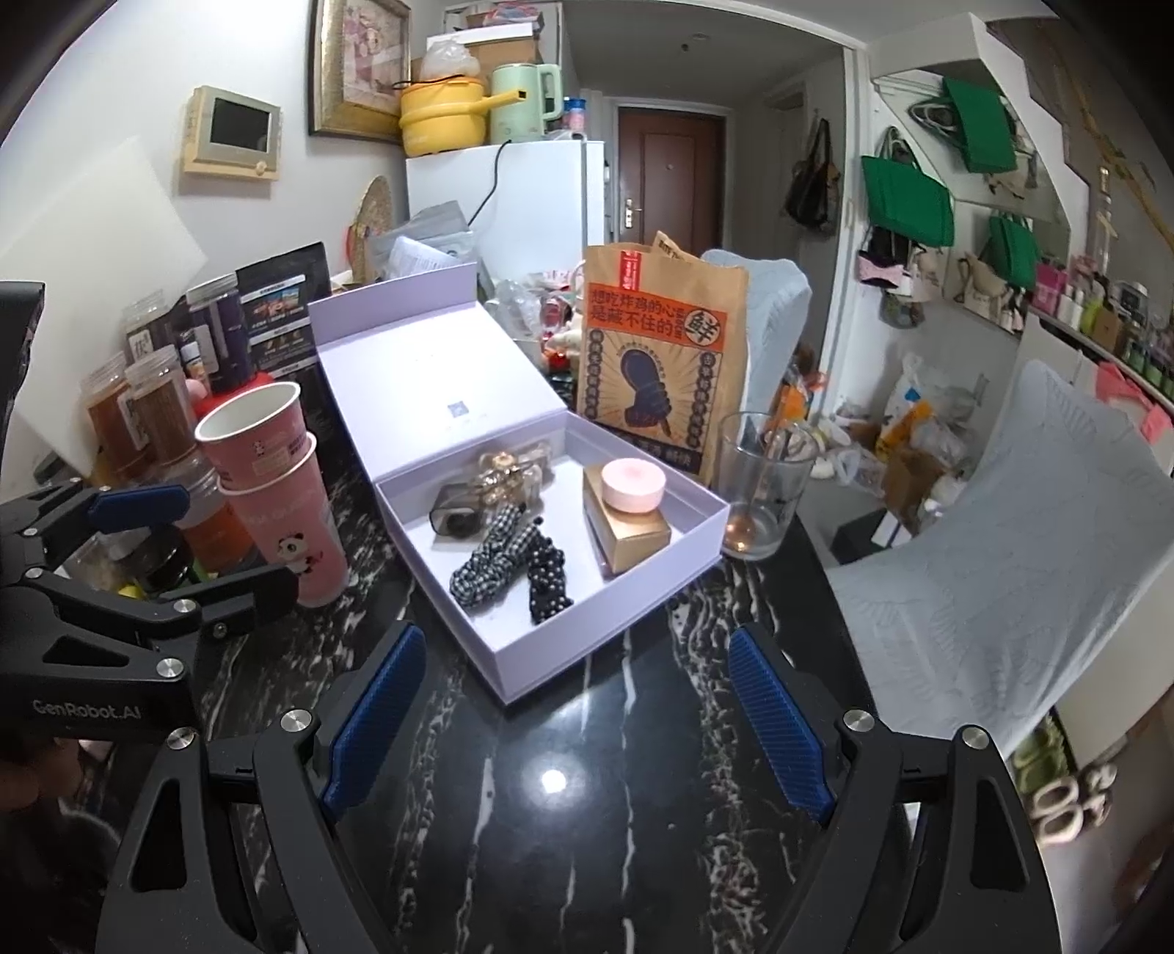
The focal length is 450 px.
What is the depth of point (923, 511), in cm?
126.0
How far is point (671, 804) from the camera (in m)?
0.218
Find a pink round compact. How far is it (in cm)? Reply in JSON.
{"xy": [633, 485], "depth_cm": 33.7}
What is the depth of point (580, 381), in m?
0.454
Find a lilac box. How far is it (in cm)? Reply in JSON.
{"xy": [430, 385], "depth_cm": 45.1}
